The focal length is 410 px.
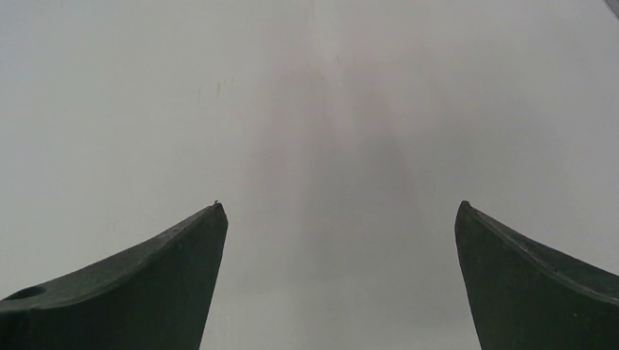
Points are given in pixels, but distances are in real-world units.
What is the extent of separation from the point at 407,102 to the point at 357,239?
106mm

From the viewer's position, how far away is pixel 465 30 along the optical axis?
0.303 m

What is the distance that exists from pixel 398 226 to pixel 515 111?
0.115m

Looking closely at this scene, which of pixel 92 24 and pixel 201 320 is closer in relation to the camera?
pixel 201 320

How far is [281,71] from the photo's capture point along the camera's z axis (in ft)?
1.021

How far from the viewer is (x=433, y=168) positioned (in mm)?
250

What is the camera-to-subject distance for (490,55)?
0.287 metres

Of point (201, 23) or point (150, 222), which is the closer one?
point (150, 222)

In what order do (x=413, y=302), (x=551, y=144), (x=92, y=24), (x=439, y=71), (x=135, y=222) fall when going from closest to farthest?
(x=413, y=302)
(x=551, y=144)
(x=135, y=222)
(x=439, y=71)
(x=92, y=24)

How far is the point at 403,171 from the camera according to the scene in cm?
25.2

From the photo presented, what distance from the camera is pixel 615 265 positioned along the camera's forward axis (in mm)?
203

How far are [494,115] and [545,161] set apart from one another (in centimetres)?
4.5

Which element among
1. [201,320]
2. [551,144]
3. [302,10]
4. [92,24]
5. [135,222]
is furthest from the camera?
[92,24]

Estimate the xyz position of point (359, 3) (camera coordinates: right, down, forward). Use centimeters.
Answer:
(4.3, -14.4, 33.6)

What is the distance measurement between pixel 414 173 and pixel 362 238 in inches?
2.11

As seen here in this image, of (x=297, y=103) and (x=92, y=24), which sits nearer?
(x=297, y=103)

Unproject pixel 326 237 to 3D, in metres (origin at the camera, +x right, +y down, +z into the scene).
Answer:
(0.011, 0.037, 0.240)

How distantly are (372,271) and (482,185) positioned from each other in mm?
85

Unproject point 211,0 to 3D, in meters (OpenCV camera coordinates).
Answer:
(-0.087, -0.156, 0.368)

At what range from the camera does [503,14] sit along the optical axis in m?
0.305

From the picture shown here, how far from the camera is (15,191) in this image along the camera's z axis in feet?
0.965

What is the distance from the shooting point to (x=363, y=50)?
30.9 cm

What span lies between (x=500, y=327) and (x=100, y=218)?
25.0cm
